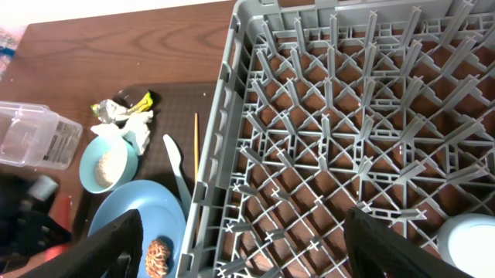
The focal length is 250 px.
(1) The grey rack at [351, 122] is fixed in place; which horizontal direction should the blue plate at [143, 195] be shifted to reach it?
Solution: right
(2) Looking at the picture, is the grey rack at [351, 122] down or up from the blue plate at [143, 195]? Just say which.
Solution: up
